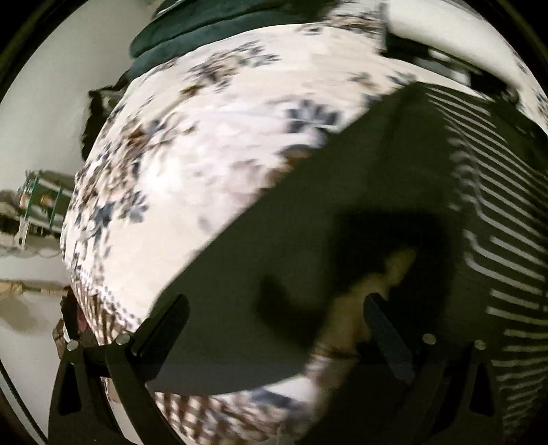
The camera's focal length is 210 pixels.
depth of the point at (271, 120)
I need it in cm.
27.6 centimetres or so.
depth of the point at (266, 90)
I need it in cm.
29.7 centimetres or so.
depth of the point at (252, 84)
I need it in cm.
31.1 centimetres or so.
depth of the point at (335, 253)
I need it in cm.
18.7 centimetres or so.
